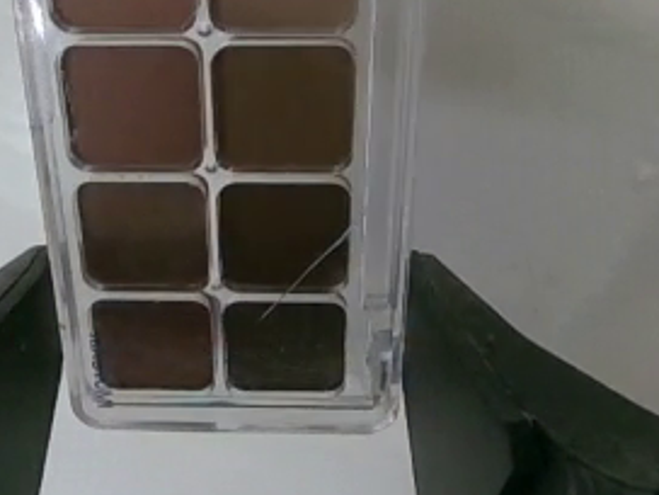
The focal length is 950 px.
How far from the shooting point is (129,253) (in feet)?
0.46

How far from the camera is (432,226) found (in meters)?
0.23

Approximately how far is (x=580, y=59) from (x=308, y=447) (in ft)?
0.40

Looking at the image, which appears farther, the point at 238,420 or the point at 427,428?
the point at 238,420

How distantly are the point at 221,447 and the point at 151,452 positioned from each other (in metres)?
0.02

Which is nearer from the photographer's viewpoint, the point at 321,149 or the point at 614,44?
the point at 321,149

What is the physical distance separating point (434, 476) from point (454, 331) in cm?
2.0

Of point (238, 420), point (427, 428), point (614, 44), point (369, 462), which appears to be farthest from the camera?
point (369, 462)

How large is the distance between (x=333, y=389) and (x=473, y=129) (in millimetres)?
84

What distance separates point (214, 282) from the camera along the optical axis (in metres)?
0.14

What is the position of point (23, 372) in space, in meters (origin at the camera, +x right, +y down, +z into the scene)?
(-0.038, 0.015, 0.118)

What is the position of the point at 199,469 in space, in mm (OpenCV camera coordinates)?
(-36, 60, 266)

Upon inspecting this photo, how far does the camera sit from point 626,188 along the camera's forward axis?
8.48 inches

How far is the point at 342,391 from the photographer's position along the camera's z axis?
152mm

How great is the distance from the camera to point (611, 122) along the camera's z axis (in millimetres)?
209

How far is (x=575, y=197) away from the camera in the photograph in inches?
8.58

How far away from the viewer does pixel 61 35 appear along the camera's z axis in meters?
0.12

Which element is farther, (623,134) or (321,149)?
(623,134)

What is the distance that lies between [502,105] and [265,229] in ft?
0.30

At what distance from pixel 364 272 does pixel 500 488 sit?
61 mm

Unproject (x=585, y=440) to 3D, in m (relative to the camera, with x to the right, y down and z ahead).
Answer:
(0.020, 0.015, 0.079)

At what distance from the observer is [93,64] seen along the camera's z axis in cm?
12.5

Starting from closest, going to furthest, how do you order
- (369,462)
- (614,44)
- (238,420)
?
(238,420)
(614,44)
(369,462)
